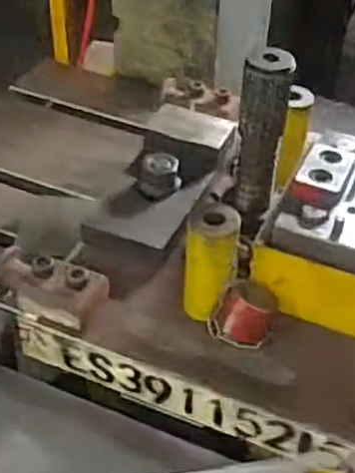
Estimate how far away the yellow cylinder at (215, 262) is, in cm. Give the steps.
Opposite edges: (216, 202), (203, 321)
Actual span ~ 9.4 cm
Span in pixels = sqrt((216 - 203)**2 + (321 - 202)**2) = 120 px
Focal length ~ 700 px
Depth = focal length * actual span / span in pixels = 700 * 9.4 / 120 = 54.8 cm
